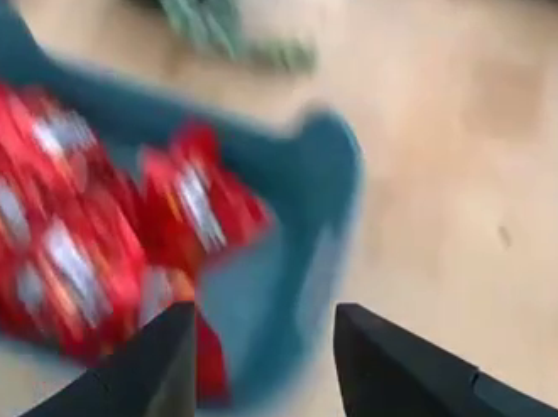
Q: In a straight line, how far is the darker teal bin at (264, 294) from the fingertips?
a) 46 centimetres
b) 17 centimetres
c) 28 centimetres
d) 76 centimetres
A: b)
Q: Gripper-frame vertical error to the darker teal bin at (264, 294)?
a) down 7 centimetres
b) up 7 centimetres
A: a)
